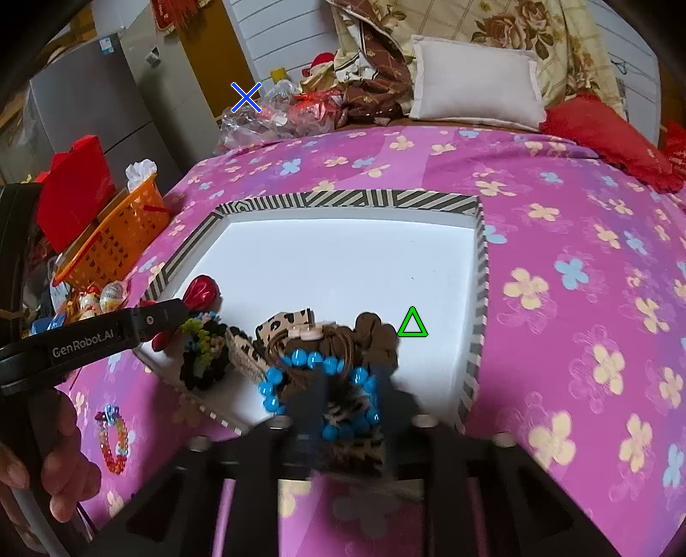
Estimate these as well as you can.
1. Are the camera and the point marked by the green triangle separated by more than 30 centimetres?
No.
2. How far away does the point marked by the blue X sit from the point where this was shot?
88.6 centimetres.
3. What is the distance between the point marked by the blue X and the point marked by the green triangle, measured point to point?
130.5 centimetres.
